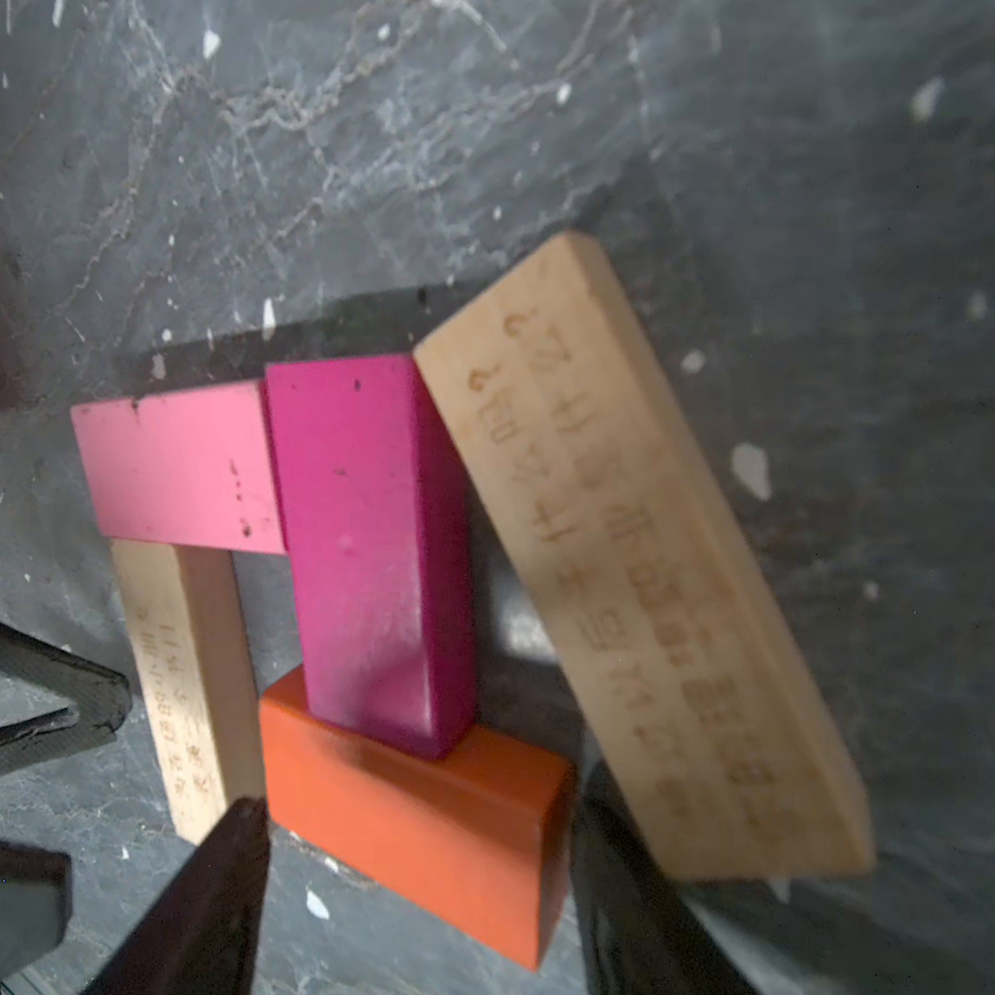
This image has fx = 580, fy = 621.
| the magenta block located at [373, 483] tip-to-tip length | 6.0 cm |
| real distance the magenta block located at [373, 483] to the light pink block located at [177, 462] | 4.7 cm |
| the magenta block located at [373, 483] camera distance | 8.8 cm |
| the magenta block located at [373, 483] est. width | 3.1 cm |
